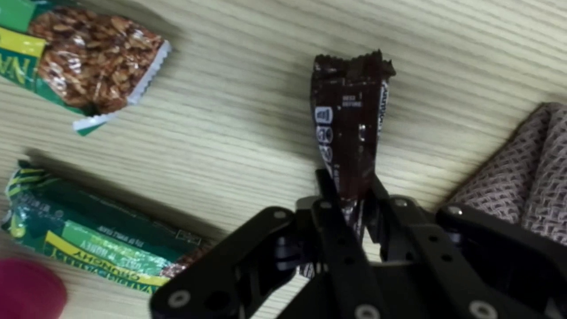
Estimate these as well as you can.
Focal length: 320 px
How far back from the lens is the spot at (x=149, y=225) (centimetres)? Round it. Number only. 18
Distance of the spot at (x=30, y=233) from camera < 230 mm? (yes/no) Yes
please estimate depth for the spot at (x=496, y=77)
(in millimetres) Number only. 155
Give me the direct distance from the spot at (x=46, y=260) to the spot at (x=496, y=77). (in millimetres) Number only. 280
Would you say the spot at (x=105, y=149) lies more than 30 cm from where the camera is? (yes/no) No
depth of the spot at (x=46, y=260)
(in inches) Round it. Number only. 8
